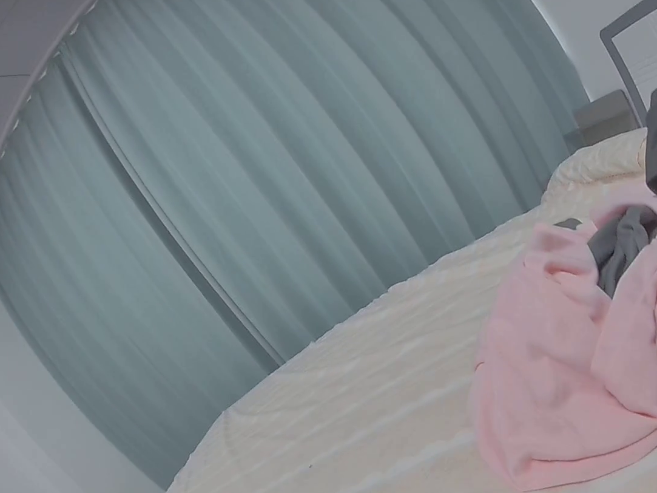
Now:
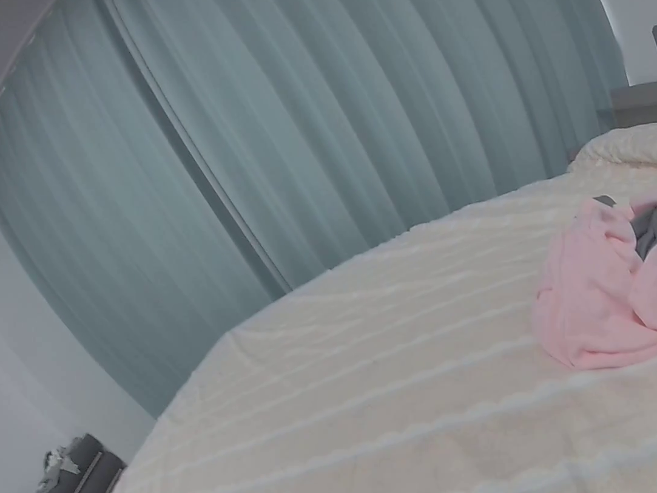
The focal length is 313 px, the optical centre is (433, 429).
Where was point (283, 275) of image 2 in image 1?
[274, 347]
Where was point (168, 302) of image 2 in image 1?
[169, 382]
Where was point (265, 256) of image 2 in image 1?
[255, 332]
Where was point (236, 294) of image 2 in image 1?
[232, 369]
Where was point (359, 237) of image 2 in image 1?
[343, 304]
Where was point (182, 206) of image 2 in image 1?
[171, 289]
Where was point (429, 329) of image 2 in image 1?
[367, 421]
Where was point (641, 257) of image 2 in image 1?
[608, 293]
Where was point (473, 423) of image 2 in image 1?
out of view
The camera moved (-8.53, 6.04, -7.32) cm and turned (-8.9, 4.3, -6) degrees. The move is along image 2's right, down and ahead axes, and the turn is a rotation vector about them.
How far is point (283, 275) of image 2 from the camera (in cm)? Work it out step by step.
Same point in image 1: (274, 347)
Lens distortion: too large to triangulate
Estimated depth ≈ 126.3 cm
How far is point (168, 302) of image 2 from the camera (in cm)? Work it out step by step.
Same point in image 1: (169, 382)
Lens distortion: too large to triangulate
Estimated depth ≈ 125.7 cm
